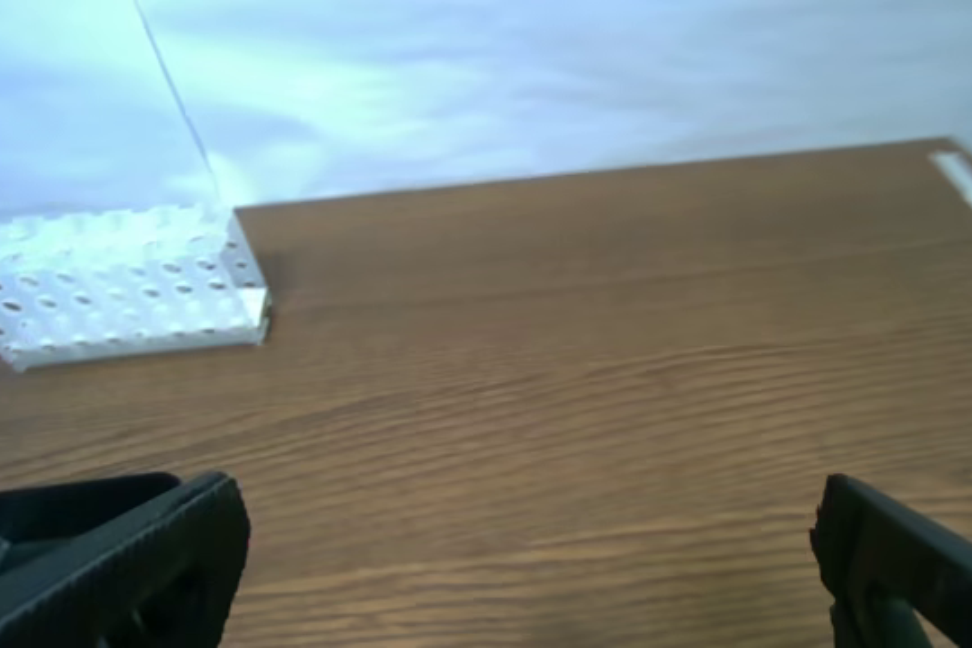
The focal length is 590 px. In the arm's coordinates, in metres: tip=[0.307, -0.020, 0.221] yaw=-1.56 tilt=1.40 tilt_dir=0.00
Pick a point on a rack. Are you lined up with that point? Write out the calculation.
Rack: at (108, 285)
Spot straight below the gripper: below the image
Error right in the image ≈ -0.299 m
Error up in the image ≈ 0.236 m
Image right, in the arm's axes = (cos(yaw), sin(yaw)) = (cos(-1.56), sin(-1.56)) = (0.011, -1.000)
Image up, in the arm's axes = (-sin(yaw), cos(yaw)) = (1.000, 0.011)
Move = error right × image right + error up × image up = -0.299 × (0.011, -1.000) + 0.236 × (1.000, 0.011) = (0.233, 0.302) m
Goal = tip + move = (0.307, -0.020) + (0.233, 0.302) = (0.540, 0.282) m
Length of the move = √(0.233² + 0.302²) = 0.381 m
Lined up (within 0.02 m)? 0.381 ≥ 0.02, so no
